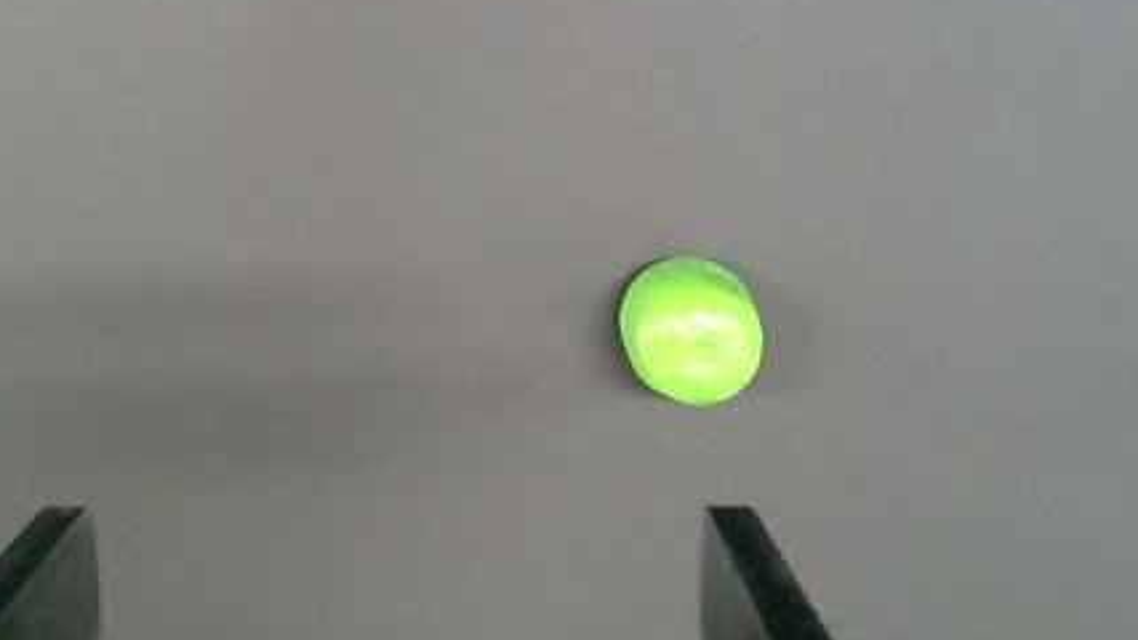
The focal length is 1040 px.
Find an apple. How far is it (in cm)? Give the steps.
Pixel: (691, 329)
Edge pixels: (690, 257), (690, 406)
Apparent span = 406 - 257 = 149 px
Physical span ≈ 8.0 cm
Depth = focal length × physical span / apparent span = 1040 × 8.0 / 149 = 55.8 cm
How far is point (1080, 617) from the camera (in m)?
0.627
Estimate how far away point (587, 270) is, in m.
0.599
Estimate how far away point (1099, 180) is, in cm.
57.9
